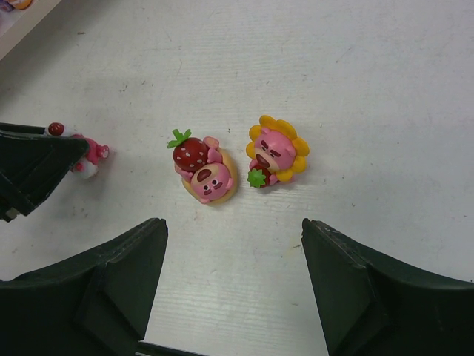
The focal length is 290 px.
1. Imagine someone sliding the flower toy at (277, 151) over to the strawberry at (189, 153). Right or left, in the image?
left
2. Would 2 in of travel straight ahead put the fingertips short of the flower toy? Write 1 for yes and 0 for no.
1
